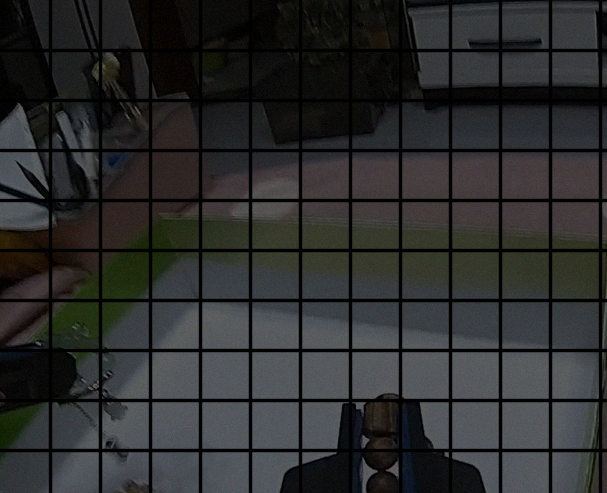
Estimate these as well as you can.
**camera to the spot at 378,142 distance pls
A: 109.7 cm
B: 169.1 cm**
B: 169.1 cm

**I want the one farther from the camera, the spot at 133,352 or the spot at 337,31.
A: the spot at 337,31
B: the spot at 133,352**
A: the spot at 337,31

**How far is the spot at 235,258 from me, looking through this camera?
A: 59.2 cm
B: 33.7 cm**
B: 33.7 cm

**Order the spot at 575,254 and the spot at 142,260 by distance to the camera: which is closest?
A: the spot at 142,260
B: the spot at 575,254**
B: the spot at 575,254

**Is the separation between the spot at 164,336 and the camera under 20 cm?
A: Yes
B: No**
B: No

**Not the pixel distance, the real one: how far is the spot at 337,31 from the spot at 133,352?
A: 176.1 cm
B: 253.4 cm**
A: 176.1 cm

